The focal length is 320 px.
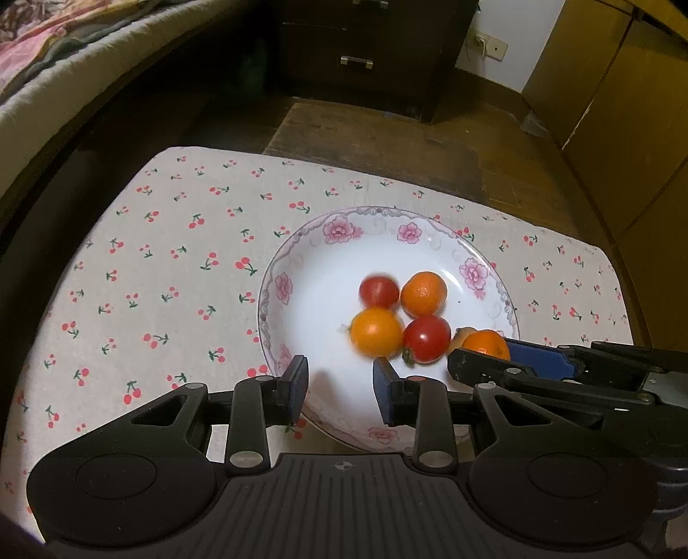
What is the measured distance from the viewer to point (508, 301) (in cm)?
22.5

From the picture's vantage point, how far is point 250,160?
0.994ft

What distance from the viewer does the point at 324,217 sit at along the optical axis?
239 millimetres

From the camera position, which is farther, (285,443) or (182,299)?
(182,299)

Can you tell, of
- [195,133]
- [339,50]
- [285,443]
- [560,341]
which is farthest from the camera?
[339,50]

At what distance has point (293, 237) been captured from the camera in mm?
222

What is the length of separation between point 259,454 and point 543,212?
99.5cm

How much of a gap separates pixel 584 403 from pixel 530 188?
0.980 m

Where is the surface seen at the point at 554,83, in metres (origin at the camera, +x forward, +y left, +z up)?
(0.826, -0.793, 0.777)

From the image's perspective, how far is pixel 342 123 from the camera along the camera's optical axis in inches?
15.47

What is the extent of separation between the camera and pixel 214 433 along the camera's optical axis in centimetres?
17.7

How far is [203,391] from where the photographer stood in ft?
0.303

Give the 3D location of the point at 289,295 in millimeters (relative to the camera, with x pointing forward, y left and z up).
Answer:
(218, 37, -4)

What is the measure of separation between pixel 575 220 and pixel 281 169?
940mm

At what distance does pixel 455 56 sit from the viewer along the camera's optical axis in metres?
0.696

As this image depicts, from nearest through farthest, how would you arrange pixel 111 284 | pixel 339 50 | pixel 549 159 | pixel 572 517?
pixel 572 517 < pixel 111 284 < pixel 339 50 < pixel 549 159

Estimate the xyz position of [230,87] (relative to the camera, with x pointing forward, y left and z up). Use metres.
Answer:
(0.610, 0.263, 0.475)

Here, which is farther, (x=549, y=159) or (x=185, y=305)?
(x=549, y=159)

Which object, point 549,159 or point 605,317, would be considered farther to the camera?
point 549,159

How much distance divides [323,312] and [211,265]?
0.098m

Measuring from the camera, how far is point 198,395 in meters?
0.089

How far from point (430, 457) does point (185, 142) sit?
57.9cm

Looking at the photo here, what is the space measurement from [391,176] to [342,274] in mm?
166
